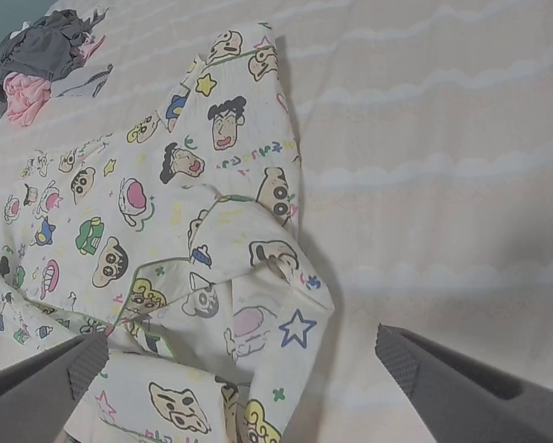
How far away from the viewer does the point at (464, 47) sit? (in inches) 8.0 in
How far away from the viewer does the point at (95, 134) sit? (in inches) 14.6 in
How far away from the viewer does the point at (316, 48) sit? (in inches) 10.9 in
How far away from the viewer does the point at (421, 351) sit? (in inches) 3.0 in
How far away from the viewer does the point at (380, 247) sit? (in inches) 8.0 in
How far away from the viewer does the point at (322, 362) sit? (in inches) 7.6 in
